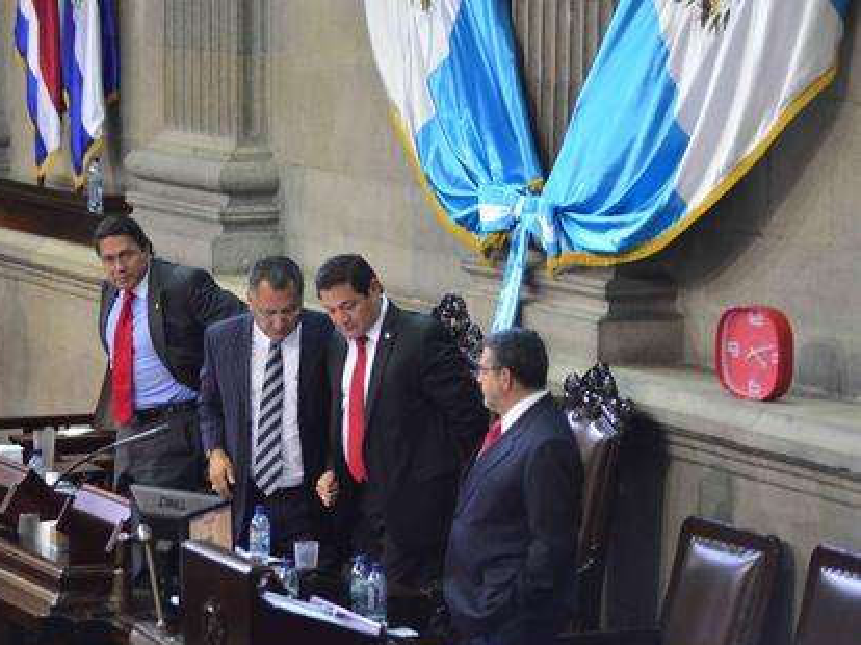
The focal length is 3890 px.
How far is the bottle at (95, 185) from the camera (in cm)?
1730.0
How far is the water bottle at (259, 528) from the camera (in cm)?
1271.3
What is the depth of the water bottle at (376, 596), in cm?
1221.3
